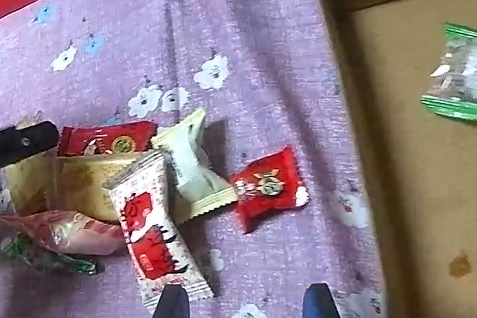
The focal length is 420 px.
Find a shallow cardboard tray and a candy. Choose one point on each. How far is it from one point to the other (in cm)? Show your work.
Shallow cardboard tray: at (433, 172), depth: about 17.9 cm
Candy: at (270, 184), depth: about 19.5 cm
Gap in the image plane: about 7.5 cm
Depth gap = 19.5 - 17.9 = 1.6 cm
Distance = sqrt(gap in the image plane^2 + depth gap^2) = sqrt(7.5^2 + 1.6^2) = 7.7 cm
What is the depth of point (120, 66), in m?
0.29
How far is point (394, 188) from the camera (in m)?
0.18
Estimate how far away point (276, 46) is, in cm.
24.0
